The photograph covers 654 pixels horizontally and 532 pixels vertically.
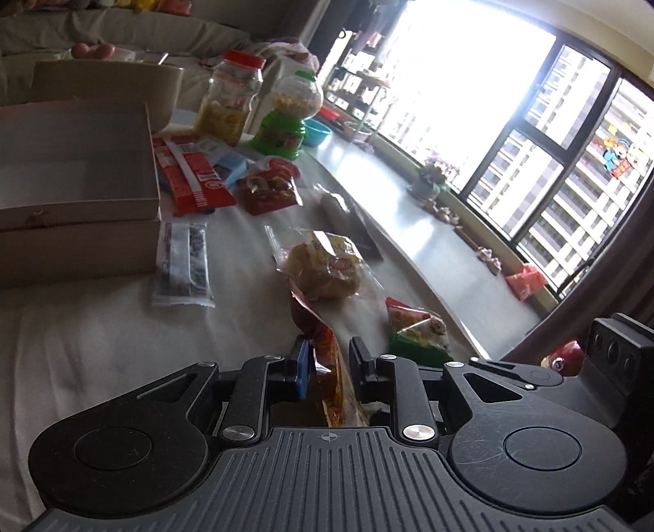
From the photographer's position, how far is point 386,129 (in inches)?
120.17

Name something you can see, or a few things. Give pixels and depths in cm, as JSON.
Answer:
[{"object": "wrapped bun", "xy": [323, 270], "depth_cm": 26.1}, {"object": "jar", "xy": [229, 107], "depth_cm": 38.6}, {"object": "green dispenser", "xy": [286, 123], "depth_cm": 45.1}, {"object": "open pink box", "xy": [78, 213], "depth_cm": 14.1}, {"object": "grey sachet", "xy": [184, 262], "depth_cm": 23.1}, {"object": "red snack packet", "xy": [333, 389], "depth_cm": 13.1}]

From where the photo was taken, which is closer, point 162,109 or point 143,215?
point 143,215

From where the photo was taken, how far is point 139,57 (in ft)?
3.432

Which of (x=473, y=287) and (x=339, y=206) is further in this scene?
(x=473, y=287)

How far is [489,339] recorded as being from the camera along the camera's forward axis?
1.440 metres

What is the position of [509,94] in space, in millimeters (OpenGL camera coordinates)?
(1610, 1550, -2009)

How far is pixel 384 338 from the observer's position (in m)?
0.277

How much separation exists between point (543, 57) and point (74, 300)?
315.9 centimetres

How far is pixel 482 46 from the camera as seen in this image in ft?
6.526

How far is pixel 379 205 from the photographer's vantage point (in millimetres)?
2046

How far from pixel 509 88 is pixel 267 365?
9.803 feet

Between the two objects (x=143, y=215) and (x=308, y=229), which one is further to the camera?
(x=308, y=229)

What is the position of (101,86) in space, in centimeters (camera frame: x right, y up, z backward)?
(-28.5, 23.2, -25.2)

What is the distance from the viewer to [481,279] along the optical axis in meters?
1.977

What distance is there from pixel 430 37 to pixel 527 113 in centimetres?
123.5

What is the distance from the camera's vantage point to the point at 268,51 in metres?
1.308

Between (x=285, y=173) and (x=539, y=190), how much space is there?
2.623 meters
